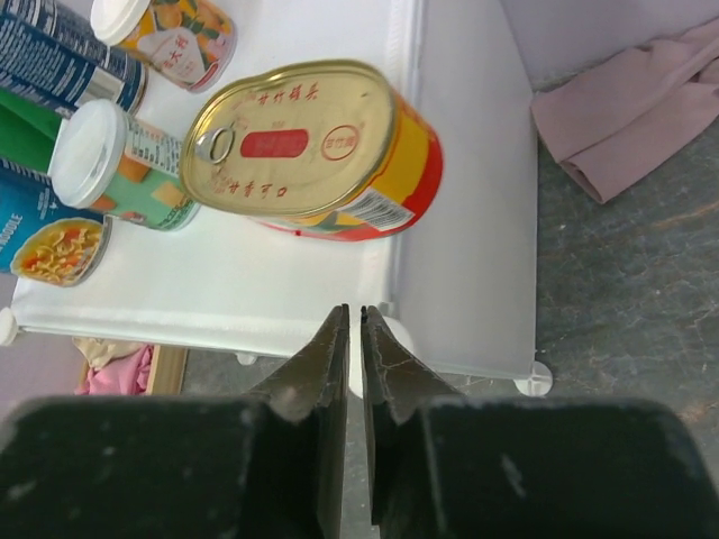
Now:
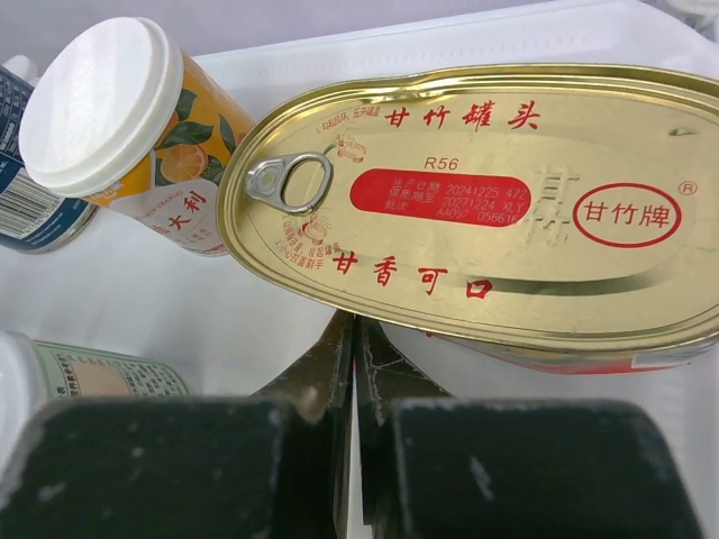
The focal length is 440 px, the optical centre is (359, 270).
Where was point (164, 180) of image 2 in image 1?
[162, 26]
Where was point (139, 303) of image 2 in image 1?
[171, 130]
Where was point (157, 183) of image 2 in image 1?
[158, 28]
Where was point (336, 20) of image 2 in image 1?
out of view
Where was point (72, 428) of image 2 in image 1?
on the gripper
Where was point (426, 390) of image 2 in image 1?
on the gripper
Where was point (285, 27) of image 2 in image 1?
out of view
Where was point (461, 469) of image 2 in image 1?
on the gripper
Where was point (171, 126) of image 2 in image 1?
out of view
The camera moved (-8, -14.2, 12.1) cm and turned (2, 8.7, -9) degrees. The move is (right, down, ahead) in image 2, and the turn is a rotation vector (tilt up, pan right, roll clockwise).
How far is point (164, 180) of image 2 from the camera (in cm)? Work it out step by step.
Same point in image 1: (162, 26)
Lens distortion: small
Corrected for the turn = (162, 26) rotated by (-2, -8.7, 9) degrees = (124, -7)
Parallax in y = -7 − 180 = -187 px
Pixels from centre = -7 − 270 = -277 px
Depth = (focal length × move down − pixels from centre × move ahead) / parallax = (440 × (-14.2) − (-277) × 12.1) / (-187) = (-6248 − (-3351.7)) / (-187) = -2896.3 / (-187) = 15.5 cm
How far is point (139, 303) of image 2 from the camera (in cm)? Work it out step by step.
Same point in image 1: (171, 130)
Lens distortion: small
Corrected for the turn = (171, 130) rotated by (-2, -8.7, 9) degrees = (115, 102)
Parallax in y = 102 − 303 = -201 px
Pixels from centre = 102 − 270 = -168 px
Depth = (focal length × move down − pixels from centre × move ahead) / parallax = (440 × (-14.2) − (-168) × 12.1) / (-201) = (-6248 − (-2032.8)) / (-201) = -4215.2 / (-201) = 21.0 cm
